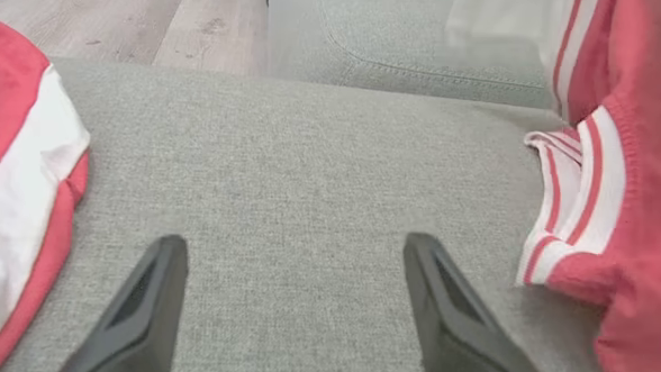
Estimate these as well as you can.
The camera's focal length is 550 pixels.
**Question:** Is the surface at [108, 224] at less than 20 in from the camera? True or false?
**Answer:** true

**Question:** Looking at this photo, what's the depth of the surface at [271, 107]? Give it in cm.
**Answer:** 32 cm

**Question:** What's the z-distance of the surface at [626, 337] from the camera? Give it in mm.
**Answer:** 178 mm

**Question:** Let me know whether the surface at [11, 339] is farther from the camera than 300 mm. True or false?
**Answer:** false

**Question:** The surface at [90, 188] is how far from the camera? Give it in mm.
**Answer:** 219 mm

